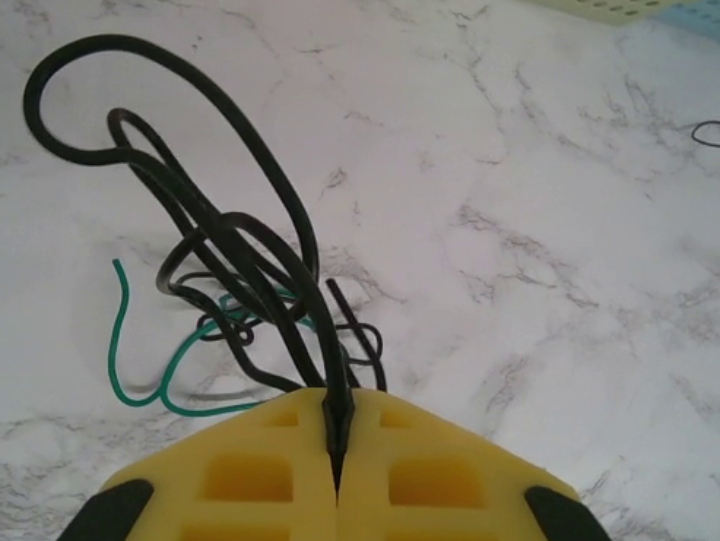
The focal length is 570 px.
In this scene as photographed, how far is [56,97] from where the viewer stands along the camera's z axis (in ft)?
0.812

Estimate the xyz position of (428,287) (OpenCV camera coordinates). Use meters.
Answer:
(0.039, 0.009, 0.331)

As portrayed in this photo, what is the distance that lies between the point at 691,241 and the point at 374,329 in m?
0.274

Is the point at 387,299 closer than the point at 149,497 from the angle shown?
No

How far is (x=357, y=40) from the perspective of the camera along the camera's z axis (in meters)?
0.317

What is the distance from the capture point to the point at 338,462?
0.075m

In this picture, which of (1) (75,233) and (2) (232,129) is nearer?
(1) (75,233)

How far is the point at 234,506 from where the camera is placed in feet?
0.201

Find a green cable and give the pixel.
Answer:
[138,402]

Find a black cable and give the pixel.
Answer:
(219, 174)

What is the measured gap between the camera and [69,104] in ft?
0.819

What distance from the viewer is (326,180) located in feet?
1.000

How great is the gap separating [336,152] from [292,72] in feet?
0.159

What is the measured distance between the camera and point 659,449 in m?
0.408

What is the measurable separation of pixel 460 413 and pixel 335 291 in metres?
0.106

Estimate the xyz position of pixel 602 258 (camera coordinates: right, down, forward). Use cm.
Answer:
(16.4, -0.9, 39.3)

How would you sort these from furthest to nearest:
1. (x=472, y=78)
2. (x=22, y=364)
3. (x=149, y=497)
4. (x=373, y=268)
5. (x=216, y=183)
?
(x=472, y=78)
(x=373, y=268)
(x=216, y=183)
(x=22, y=364)
(x=149, y=497)

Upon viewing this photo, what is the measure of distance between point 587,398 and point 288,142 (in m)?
0.254

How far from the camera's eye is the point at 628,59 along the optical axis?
0.414m
